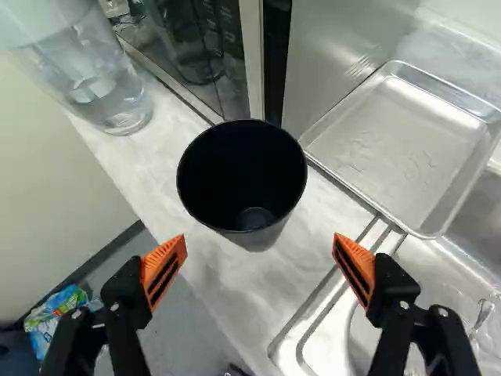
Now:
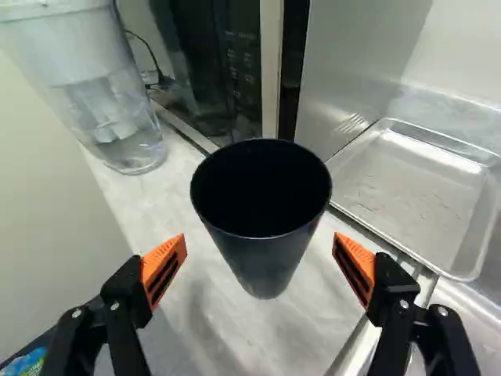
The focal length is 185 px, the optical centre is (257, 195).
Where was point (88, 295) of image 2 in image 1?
[103, 242]
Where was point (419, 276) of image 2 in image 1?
[391, 231]
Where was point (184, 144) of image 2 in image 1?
[169, 96]
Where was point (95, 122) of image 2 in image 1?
[68, 80]
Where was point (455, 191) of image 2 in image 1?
[447, 150]
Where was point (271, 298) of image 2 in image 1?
[260, 251]
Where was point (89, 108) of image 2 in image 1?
[58, 66]
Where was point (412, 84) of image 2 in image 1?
[428, 18]
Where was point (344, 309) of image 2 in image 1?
[322, 259]
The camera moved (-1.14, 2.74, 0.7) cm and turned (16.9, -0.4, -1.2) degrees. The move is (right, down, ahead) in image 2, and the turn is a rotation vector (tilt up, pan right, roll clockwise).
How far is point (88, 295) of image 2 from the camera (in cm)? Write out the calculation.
Same point in image 1: (103, 242)
Lens distortion: small
Without the rotation = (103, 242) rotated by (-16.9, 0.4, 1.2) degrees = (84, 302)
Disparity in y = 302 − 295 = 7 px, too small to triangulate
Depth ≈ 92.2 cm
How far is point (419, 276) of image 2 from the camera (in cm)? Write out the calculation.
Same point in image 1: (391, 231)
Lens distortion: small
Without the rotation = (391, 231) rotated by (-16.9, 0.4, 1.2) degrees = (407, 297)
Disparity in y = 297 − 276 = 21 px
Pixels from centre = 297 − 195 = 102 px
Depth = (focal length × move down − pixels from centre × move ahead) / disparity = (185 × 2.74 − 102 × 0.7) / 21 = (506.9 − 71.4) / 21 = 435.5 / 21 = 20.7 cm
